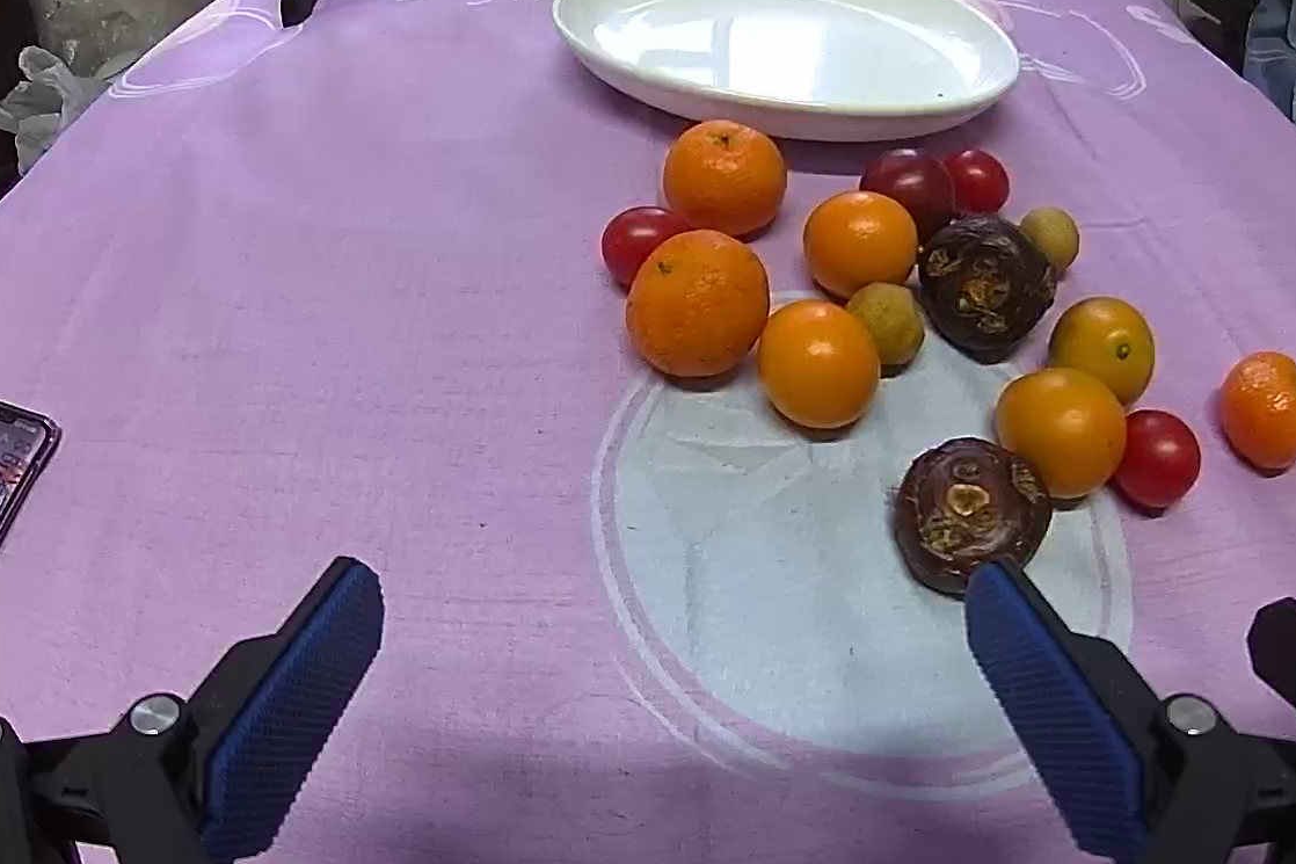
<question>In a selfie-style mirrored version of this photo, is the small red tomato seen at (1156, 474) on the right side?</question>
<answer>No</answer>
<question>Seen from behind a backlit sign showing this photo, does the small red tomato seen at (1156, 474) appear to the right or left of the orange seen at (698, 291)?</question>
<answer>Left</answer>
